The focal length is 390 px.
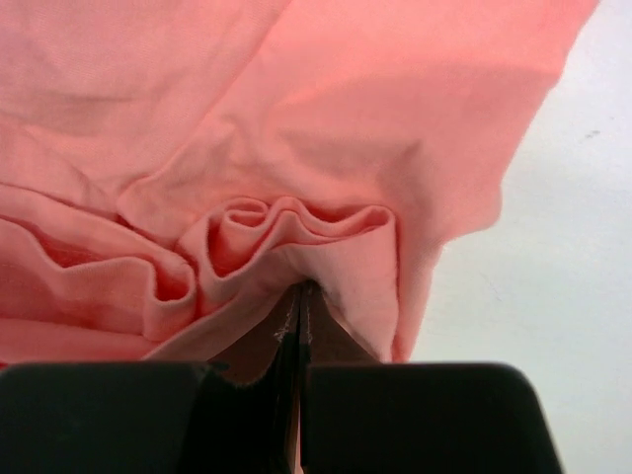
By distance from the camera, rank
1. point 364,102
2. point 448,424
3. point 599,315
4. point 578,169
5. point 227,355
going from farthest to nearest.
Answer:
point 599,315, point 578,169, point 364,102, point 227,355, point 448,424

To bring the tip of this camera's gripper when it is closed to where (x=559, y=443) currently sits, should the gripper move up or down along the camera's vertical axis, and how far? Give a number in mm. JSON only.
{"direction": "down", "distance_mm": 93}

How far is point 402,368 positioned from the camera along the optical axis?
3.4 centimetres

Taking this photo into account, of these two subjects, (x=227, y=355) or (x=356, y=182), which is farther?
(x=356, y=182)

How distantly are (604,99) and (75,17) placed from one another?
180 mm

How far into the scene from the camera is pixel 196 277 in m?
0.131

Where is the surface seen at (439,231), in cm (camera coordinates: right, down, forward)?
(3.9, -0.3, 12.4)

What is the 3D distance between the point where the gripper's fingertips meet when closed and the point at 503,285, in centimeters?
8.9

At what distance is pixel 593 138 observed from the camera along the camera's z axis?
0.499 ft

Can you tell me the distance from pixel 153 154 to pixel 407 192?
0.080 m

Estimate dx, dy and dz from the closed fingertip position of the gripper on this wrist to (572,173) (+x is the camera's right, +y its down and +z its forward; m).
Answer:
(0.108, -0.046, 0.007)

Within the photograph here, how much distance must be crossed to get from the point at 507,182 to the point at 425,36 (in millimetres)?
65

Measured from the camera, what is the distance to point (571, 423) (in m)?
0.207

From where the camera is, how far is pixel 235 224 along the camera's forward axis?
0.127 meters

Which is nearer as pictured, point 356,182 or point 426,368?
point 426,368

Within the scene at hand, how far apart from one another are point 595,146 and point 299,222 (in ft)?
0.404

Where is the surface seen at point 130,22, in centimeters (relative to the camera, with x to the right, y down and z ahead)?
(-5.1, -6.0, 10.6)

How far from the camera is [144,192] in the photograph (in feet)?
0.405

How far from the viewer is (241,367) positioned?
0.240ft

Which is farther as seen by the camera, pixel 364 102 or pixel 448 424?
pixel 364 102

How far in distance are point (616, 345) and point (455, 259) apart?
0.346 ft

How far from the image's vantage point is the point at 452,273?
0.164m

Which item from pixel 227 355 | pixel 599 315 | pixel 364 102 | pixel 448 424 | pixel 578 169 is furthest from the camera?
pixel 599 315

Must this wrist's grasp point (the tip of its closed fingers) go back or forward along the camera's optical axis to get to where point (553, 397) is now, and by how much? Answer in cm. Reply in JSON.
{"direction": "forward", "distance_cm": 4.9}

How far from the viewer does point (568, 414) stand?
204 mm

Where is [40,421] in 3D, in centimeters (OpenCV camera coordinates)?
(-2.2, 1.5, 3.1)
